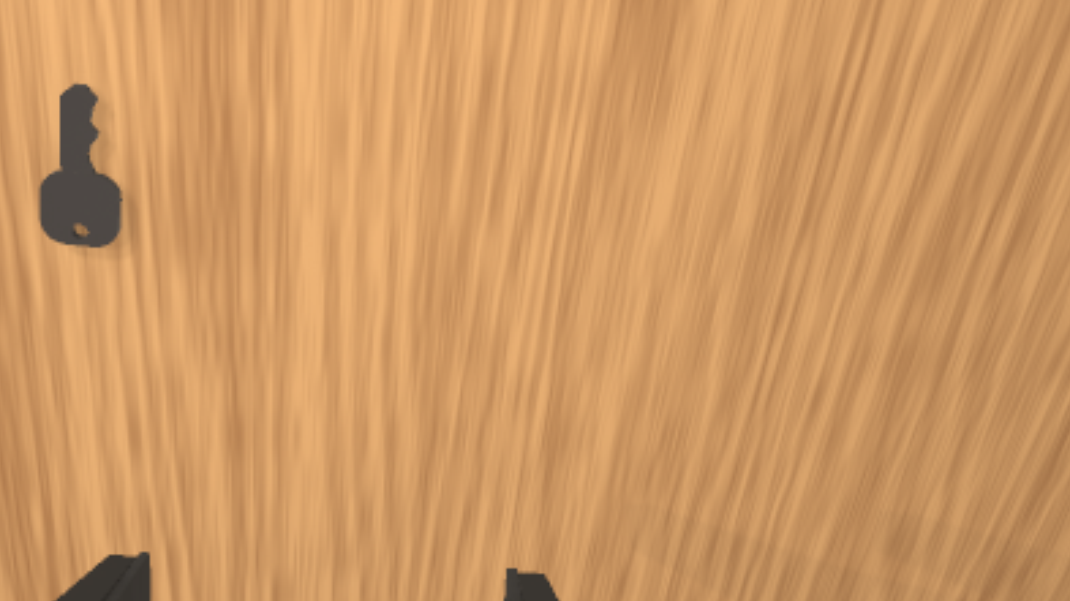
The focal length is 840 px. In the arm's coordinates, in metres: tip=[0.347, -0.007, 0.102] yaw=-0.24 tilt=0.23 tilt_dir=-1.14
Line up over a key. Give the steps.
Key: at (77, 180)
Going straight down, the gripper lands at: (322, 320)
Offset right in the picture ~ -0.060 m
Offset up in the picture ~ 0.040 m
Picture right, in the arm's axes = (cos(yaw), sin(yaw)) = (cos(-0.24), sin(-0.24)) = (0.971, -0.238)
Picture up, in the arm's axes = (-sin(yaw), cos(yaw)) = (0.238, 0.971)
Move = offset right * picture right + offset up * picture up = -0.060 * (0.971, -0.238) + 0.040 * (0.238, 0.971) = (-0.049, 0.053) m
Goal = tip + move = (0.347, -0.007) + (-0.049, 0.053) = (0.298, 0.046) m
Distance to move = sqrt((-0.049)**2 + 0.053**2) = 0.072 m
Lined up already (within 0.02 m)? 0.072 >= 0.02, so no
